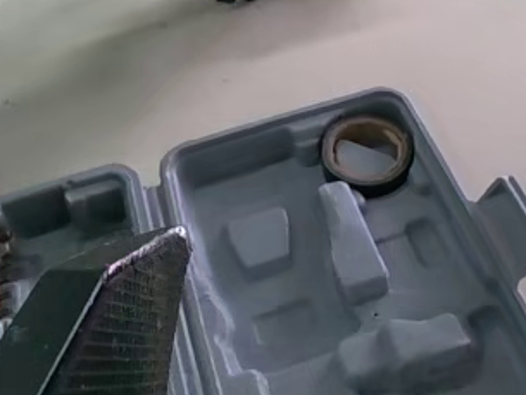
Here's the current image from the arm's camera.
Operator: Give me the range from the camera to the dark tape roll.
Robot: Looks like 31.9 cm.
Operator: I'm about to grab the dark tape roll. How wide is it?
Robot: About 4.1 cm across.
